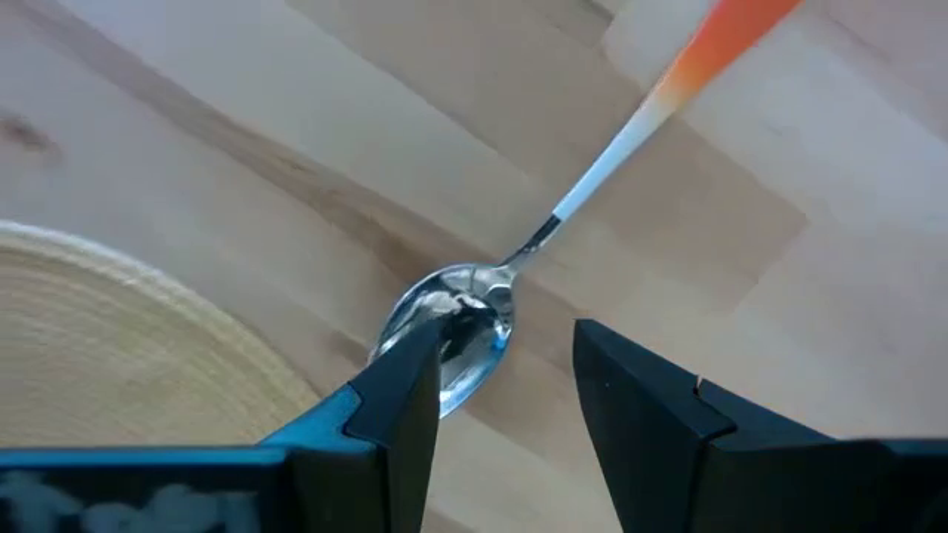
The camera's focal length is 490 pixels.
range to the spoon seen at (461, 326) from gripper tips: 6.1 cm
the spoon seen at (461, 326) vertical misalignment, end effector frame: 2.4 cm down
